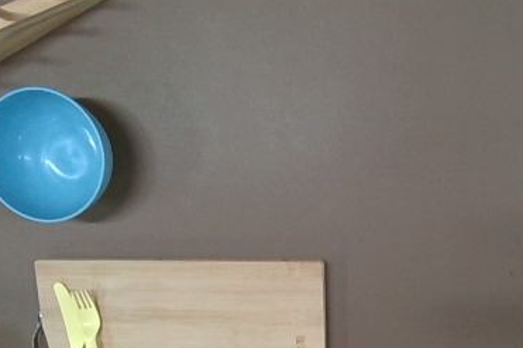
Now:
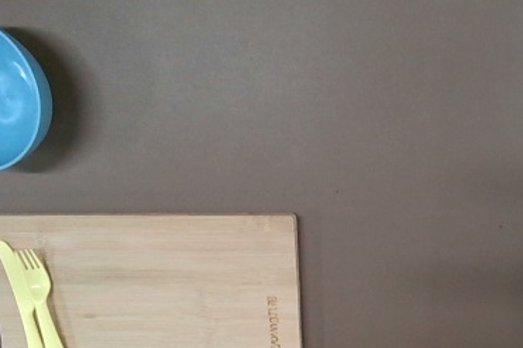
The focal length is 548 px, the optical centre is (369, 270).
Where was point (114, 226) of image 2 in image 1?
[160, 270]
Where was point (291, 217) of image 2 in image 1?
[319, 263]
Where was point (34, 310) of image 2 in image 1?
[84, 346]
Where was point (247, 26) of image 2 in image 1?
[284, 96]
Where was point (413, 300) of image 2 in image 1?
[431, 341]
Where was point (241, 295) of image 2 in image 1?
[273, 334]
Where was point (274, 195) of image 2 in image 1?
[304, 243]
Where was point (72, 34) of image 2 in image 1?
[132, 103]
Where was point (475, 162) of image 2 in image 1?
[487, 215]
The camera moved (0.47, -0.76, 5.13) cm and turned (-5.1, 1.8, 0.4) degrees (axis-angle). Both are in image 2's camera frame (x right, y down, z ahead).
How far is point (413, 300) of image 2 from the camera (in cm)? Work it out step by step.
Same point in image 1: (431, 341)
Lens distortion: small
Without the rotation = (431, 341) rotated by (5.1, -1.8, -0.4) degrees = (414, 291)
Disparity in y = 291 − 300 = -9 px, too small to triangulate
Estimated depth ≈ 57.5 cm
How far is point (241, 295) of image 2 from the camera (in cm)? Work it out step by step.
Same point in image 1: (273, 334)
Lens distortion: small
Without the rotation = (273, 334) rotated by (5.1, -1.8, -0.4) degrees = (256, 286)
Disparity in x = 256 − 241 = 15 px
Pixels from centre = 256 − 369 = -113 px
Depth = (focal length × move right − pixels from centre × move ahead) / disparity = (548 × 0.47 − (-113) × 5.13) / 15 = (257.56 − (-579.69)) / 15 = 837.25 / 15 = 55.8 cm
